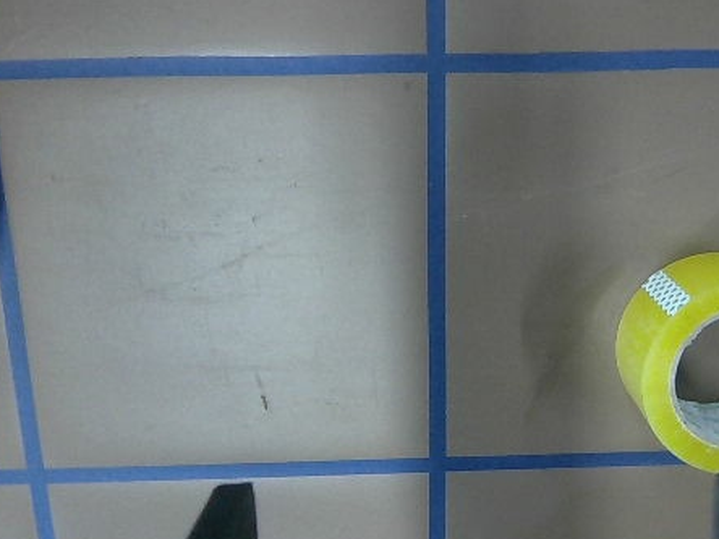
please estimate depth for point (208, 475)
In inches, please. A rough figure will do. 18 inches.
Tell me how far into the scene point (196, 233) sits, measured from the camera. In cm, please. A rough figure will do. 42 centimeters.
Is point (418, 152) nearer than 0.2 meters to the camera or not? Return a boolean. False
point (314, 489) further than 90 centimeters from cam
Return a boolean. False
